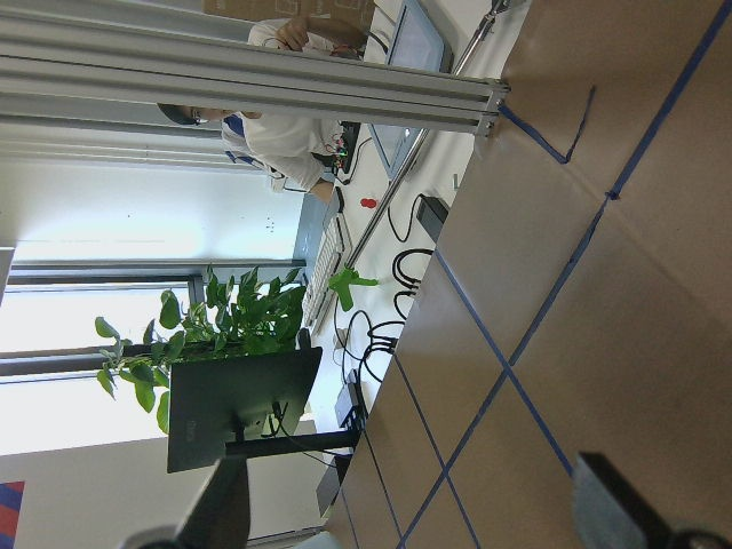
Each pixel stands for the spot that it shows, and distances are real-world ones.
The point at (419, 29) lies at a distance from the point at (472, 524) of about 80.9 cm.
The point at (292, 66) lies at a distance from the point at (450, 351) of about 45.2 cm.
The point at (440, 77) lies at a distance from the point at (491, 156) of about 12.9 cm.
The distance between the lens and the point at (419, 29) is 94.0 cm.
The scene depth at the point at (472, 524) is 73.7 cm.
The depth of the point at (450, 351) is 78.6 cm.
In camera coordinates, the point at (292, 66) has a depth of 54.5 cm.
Seen from the camera, the point at (440, 77) lies at a depth of 60.5 cm.
